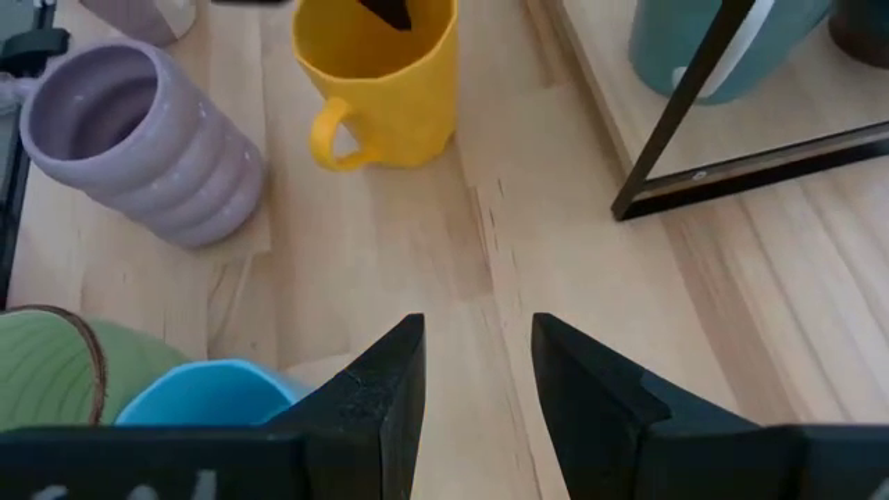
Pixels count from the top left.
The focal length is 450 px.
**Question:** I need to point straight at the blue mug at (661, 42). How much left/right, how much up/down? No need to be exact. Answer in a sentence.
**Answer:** Move 4 inches right and 3 inches up.

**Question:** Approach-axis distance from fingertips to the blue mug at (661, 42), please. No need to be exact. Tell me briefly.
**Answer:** Approx. 6 inches.

